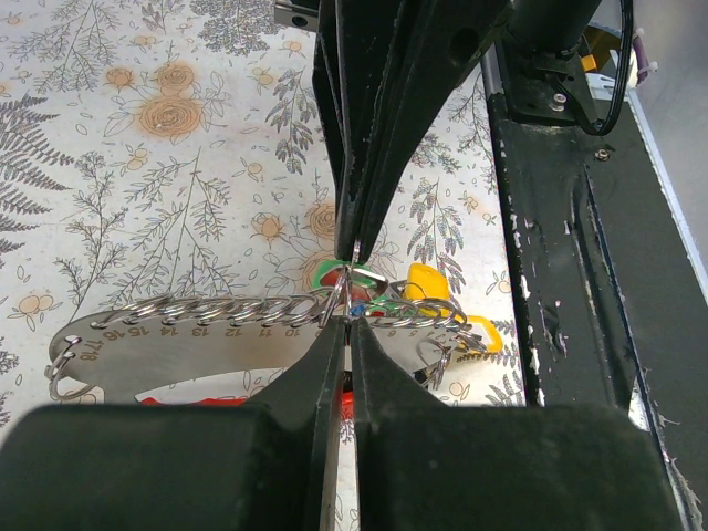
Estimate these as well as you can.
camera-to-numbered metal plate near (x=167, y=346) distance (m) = 0.146
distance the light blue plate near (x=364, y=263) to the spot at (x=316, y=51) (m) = not visible
